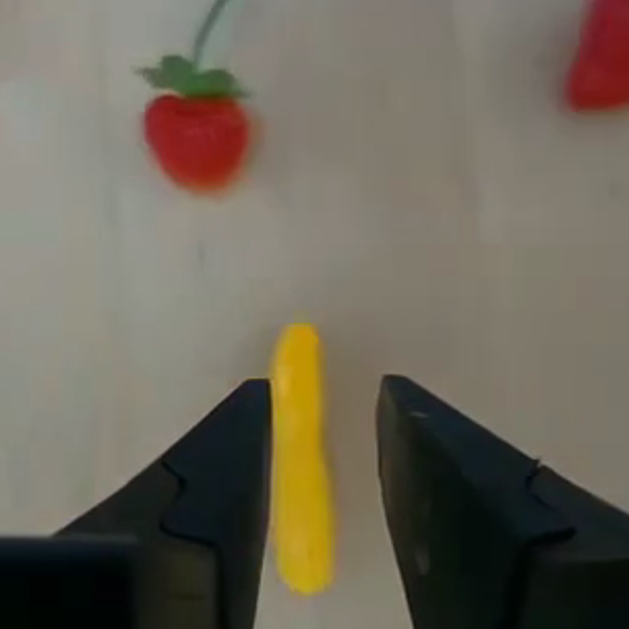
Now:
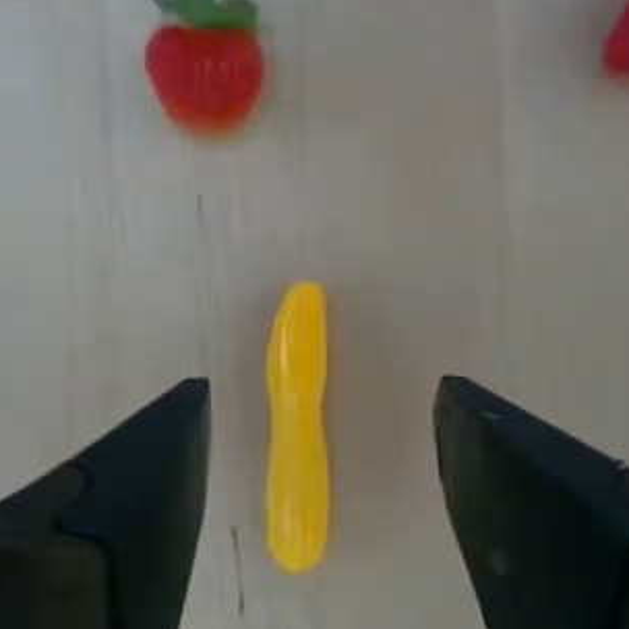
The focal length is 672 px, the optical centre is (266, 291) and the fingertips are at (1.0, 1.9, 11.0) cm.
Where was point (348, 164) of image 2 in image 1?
[333, 207]
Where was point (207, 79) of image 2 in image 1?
[197, 143]
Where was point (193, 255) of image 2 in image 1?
[197, 301]
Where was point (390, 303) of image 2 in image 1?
[379, 334]
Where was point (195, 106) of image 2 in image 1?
[189, 168]
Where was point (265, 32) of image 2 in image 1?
[246, 96]
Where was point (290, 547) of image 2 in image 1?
[299, 569]
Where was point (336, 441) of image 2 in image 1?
[337, 468]
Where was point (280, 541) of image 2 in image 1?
[289, 564]
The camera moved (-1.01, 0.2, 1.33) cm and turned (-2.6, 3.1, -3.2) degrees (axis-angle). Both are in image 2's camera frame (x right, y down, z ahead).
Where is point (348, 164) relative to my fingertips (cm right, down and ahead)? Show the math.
Same point in image 1: (333, 207)
Lens distortion: small
Corrected for the turn = (333, 207) rotated by (2.6, -3.1, 3.2) degrees = (302, 179)
Parallax in x = 302 - 348 = -46 px
Pixels from centre = 302 - 266 = 36 px
Depth = (focal length * move right - pixels from centre * move ahead) / parallax = (672 * (-1.01) - 36 * 1.33) / (-46) = (-678.72 - 47.88) / (-46) = -726.6 / (-46) = 15.8 cm
Right of the camera = (x - centre x) * depth / focal length = (348 - 266) * 15.8 / 672 = 1.9 cm
Down from the camera = (y - centre y) * depth / focal length = (164 - 291) * 15.8 / 672 = -3.0 cm
From the fingertips = (right, down, depth) - fingertips = (1.9, -3.0, 15.8) - (1.0, 1.9, 11.0) = (0.9, -4.9, 4.8) cm
Is that point where the fingertips would close? no
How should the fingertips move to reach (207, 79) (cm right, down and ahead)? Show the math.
Same point in image 1: (197, 143)
Lens distortion: small
Corrected for the turn = (197, 143) rotated by (2.6, -3.1, 3.2) degrees = (168, 105)
Parallax in x = 168 - 207 = -39 px
Pixels from centre = 168 - 266 = -98 px
Depth = (focal length * move right - pixels from centre * move ahead) / parallax = (672 * (-1.01) - (-98) * 1.33) / (-39) = (-678.72 - (-130.34)) / (-39) = -548.38 / (-39) = 14.1 cm
Right of the camera = (x - centre x) * depth / focal length = (207 - 266) * 14.1 / 672 = -1.2 cm
Down from the camera = (y - centre y) * depth / focal length = (79 - 291) * 14.1 / 672 = -4.4 cm
From the fingertips = (right, down, depth) - fingertips = (-1.2, -4.4, 14.1) - (1.0, 1.9, 11.0) = (-2.2, -6.3, 3.1) cm
Is that point where the fingertips would close? no
